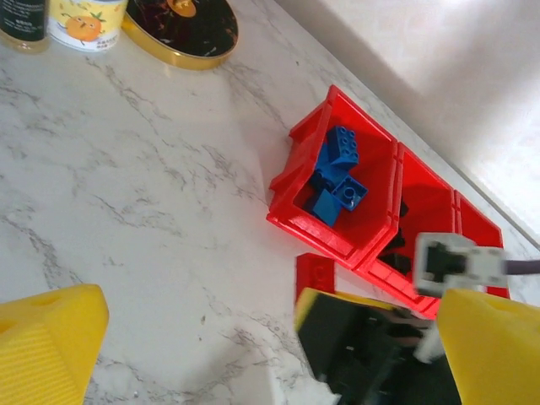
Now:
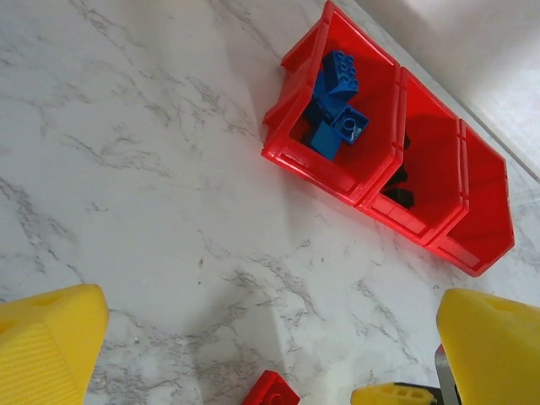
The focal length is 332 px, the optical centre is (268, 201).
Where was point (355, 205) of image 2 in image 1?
[353, 269]
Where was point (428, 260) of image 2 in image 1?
hidden
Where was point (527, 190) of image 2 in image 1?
[528, 257]
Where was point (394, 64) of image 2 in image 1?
[391, 140]
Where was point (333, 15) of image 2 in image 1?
[337, 97]
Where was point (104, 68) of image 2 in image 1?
[132, 137]
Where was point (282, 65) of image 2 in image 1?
[289, 136]
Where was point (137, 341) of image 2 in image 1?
[136, 395]
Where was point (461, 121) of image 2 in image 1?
[455, 192]
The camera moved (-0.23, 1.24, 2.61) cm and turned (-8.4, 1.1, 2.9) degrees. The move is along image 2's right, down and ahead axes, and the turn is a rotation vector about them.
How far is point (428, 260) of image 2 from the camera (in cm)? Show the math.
Same point in image 1: hidden, so can't triangulate
Depth by eye ≈ 45.1 cm
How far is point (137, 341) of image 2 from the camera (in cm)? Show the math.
Same point in image 1: (136, 395)
Lens distortion: small
Without the rotation = (136, 395) rotated by (8.4, -1.1, -2.9) degrees = (146, 342)
Shift in x = 146 − 137 = 9 px, too small to triangulate
Depth by eye ≈ 23.6 cm
